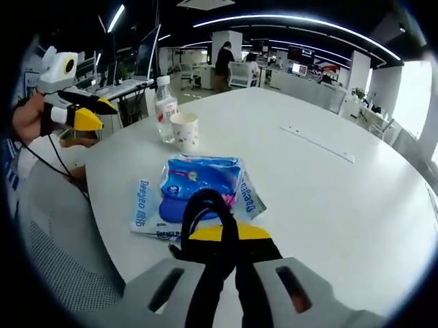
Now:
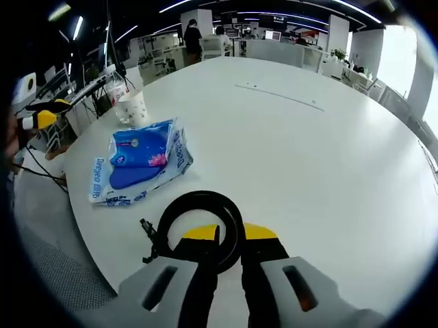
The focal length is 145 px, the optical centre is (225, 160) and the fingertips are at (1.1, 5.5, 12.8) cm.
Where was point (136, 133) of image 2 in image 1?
[196, 166]
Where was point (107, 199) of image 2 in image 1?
[158, 232]
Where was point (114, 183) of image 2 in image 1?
[165, 215]
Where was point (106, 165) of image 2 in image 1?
[152, 190]
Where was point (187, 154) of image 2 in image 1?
[259, 202]
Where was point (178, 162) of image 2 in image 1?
[247, 207]
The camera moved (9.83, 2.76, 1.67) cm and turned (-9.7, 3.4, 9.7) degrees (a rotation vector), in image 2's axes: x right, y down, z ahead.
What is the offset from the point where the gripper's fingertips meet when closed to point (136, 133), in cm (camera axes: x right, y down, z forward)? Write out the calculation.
In image 1: (196, 166)
Lens distortion: too large to triangulate
Depth by eye: about 22.8 cm
Right of the camera: about -16.4 cm
Down from the camera: about -4.9 cm
Offset = (right, down, depth) - fingertips = (-16.4, -4.9, 22.8) - (1.1, 5.5, 12.8) = (-17.5, -10.4, 10.0) cm
Between the fingers? no
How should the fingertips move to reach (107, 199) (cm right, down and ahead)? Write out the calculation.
In image 1: (158, 232)
Lens distortion: too large to triangulate
Depth by eye: about 16.8 cm
Right of the camera: about -19.0 cm
Down from the camera: about 6.3 cm
Offset = (right, down, depth) - fingertips = (-19.0, 6.3, 16.8) - (1.1, 5.5, 12.8) = (-20.1, 0.8, 4.0) cm
Between the fingers? no
